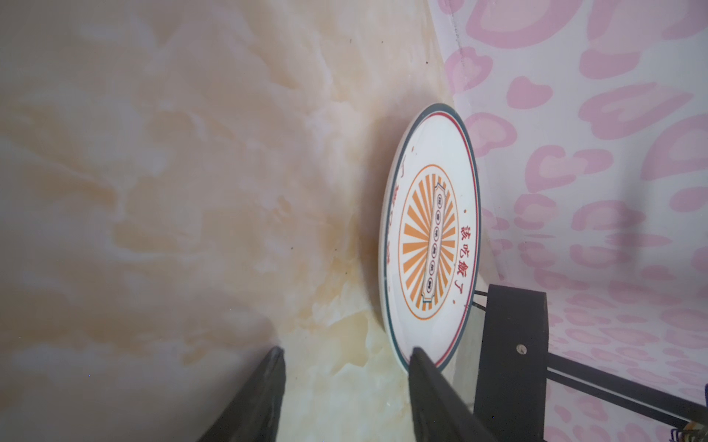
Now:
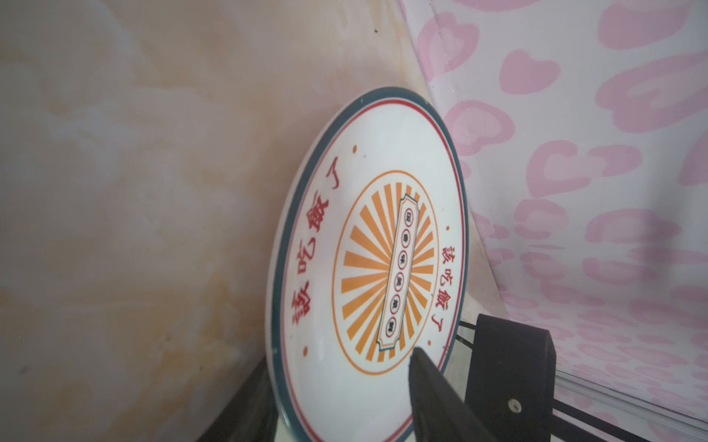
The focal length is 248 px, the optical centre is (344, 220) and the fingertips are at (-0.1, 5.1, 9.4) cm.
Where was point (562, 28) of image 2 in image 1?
[555, 62]
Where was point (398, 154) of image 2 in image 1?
[435, 153]
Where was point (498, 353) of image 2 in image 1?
[506, 311]
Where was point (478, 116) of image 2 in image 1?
[488, 125]
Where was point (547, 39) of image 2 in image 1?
[544, 69]
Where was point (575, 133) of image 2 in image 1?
[563, 139]
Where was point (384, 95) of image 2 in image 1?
[434, 109]
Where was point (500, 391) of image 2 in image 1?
[510, 339]
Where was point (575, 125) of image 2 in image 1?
[563, 133]
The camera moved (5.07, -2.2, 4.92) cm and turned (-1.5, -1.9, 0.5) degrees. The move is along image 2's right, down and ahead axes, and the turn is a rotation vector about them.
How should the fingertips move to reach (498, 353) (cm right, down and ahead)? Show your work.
Match in image 1: (506, 311)
Lens distortion: small
With the camera's turn undone = (506, 311) rotated by (1.5, 1.9, -0.5) degrees = (517, 304)
Disparity in y = 304 - 353 = -49 px
Pixels from centre = 304 - 220 = 84 px
Depth = (focal length × move down - pixels from centre × move ahead) / disparity = (248 × (-2.2) - 84 × 4.92) / (-49) = (-545.6 - 413.28) / (-49) = -958.88 / (-49) = 19.6 cm
Right of the camera ≈ 12.3 cm
Down from the camera ≈ 9.8 cm
From the fingertips = (right, down, depth) - fingertips = (12.3, 9.8, 19.6) - (-0.1, 5.1, 9.4) = (12.4, 4.7, 10.2) cm
Would the fingertips close on that exact spot? no
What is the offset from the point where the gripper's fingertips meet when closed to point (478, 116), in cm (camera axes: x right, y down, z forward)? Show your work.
Match in image 1: (488, 125)
Lens distortion: small
With the camera's turn undone = (488, 125) rotated by (1.5, 1.9, -0.5) degrees = (500, 114)
Disparity in x = 500 - 478 = 22 px
Pixels from centre = 500 - 344 = 156 px
Depth = (focal length × move right - pixels from centre × move ahead) / disparity = (248 × 5.07 - 156 × 4.92) / 22 = (1257.36 - 767.52) / 22 = 489.84 / 22 = 22.3 cm
Right of the camera ≈ 12.1 cm
Down from the camera ≈ -8.8 cm
From the fingertips = (right, down, depth) - fingertips = (12.1, -8.8, 22.3) - (-0.1, 5.1, 9.4) = (12.2, -13.9, 12.9) cm
Would the fingertips close on that exact spot? no
